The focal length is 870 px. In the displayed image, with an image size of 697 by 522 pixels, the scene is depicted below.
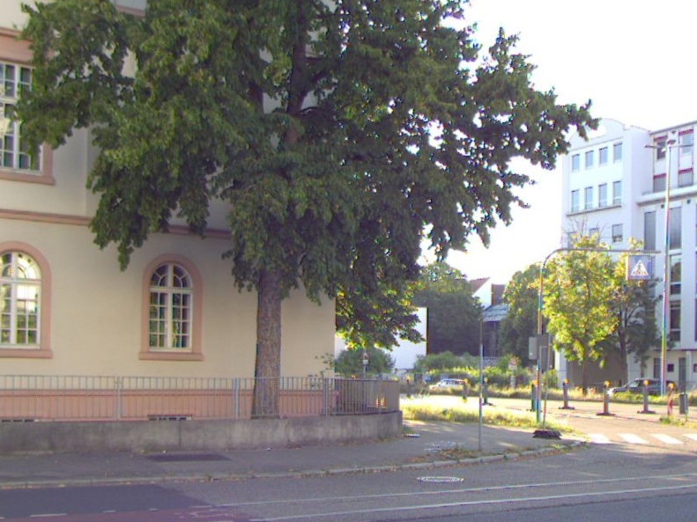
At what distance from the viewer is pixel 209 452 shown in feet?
51.7

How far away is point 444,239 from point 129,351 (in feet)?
25.9

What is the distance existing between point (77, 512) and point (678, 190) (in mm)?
67116

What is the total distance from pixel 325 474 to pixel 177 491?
3.34m

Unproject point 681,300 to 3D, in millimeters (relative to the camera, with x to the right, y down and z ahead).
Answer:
(26428, 3057, 68368)

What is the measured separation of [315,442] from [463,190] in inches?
228

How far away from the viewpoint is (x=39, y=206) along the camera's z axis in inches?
783

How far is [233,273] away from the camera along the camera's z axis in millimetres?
19107

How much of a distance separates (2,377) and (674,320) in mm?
59872

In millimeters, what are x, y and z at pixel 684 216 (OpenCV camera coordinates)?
(26586, -3366, 69010)

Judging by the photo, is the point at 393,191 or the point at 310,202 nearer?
the point at 310,202

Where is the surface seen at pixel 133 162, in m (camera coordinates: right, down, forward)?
(-3.87, -1.67, 16.02)

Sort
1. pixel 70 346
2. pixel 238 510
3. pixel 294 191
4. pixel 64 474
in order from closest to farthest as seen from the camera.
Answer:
pixel 238 510 < pixel 64 474 < pixel 294 191 < pixel 70 346

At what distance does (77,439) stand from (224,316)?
6.52m

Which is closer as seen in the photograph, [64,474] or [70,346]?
[64,474]

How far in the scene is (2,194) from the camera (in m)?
19.6

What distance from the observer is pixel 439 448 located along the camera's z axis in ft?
57.0

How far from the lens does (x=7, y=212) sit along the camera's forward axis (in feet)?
64.1

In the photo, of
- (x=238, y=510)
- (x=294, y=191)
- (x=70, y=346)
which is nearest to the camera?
(x=238, y=510)

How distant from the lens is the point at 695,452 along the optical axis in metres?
18.1

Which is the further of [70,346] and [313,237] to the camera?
[70,346]

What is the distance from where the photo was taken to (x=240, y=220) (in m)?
15.5

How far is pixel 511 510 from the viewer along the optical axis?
373 inches
